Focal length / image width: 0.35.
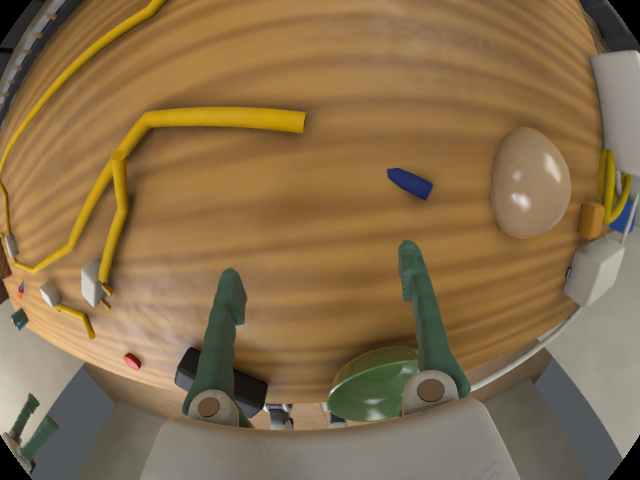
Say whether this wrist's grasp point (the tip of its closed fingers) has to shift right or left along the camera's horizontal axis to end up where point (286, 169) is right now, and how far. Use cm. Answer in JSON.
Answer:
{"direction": "left", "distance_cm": 2.8}

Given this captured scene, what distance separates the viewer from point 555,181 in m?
0.126

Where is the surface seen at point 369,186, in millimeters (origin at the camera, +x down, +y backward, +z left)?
(-46, -189, -43)

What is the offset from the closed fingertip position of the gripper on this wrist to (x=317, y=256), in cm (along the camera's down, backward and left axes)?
(-1.0, -3.7, 0.2)

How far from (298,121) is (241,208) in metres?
0.092

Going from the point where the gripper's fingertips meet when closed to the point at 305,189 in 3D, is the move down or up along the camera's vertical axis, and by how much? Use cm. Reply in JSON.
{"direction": "up", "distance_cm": 6.9}

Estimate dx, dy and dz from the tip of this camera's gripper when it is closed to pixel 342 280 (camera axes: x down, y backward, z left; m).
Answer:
(0.014, -0.046, -0.023)

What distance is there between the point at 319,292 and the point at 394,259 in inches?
3.24

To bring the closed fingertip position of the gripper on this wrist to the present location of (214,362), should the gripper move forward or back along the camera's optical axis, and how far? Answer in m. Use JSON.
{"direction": "back", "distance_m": 0.091}

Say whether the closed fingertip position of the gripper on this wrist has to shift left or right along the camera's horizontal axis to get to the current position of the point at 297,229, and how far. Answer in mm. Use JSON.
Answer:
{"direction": "left", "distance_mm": 20}

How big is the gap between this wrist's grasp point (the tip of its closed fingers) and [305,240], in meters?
0.042

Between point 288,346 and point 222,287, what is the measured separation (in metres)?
0.143

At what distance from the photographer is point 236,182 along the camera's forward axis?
0.188m

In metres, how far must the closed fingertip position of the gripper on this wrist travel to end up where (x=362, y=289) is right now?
0.071

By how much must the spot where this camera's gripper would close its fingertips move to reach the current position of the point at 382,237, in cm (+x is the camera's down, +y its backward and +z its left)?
(-2.8, -3.0, -5.9)

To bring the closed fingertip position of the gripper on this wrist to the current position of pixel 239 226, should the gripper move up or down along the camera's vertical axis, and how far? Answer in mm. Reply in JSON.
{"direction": "up", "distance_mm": 39}

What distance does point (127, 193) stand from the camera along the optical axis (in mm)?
171

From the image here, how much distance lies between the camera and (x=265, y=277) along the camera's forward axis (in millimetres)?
220

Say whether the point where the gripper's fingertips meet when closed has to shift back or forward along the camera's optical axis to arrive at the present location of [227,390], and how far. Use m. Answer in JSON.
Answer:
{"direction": "back", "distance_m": 0.095}

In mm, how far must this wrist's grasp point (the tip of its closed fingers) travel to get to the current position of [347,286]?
60
